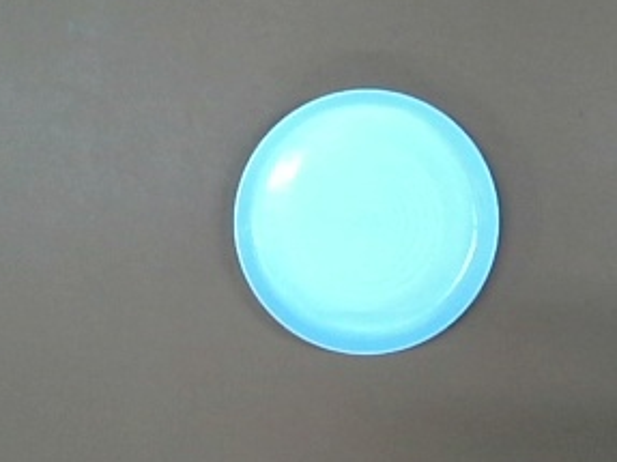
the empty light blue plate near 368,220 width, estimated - 0.188 m
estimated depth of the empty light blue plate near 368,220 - 0.598 m
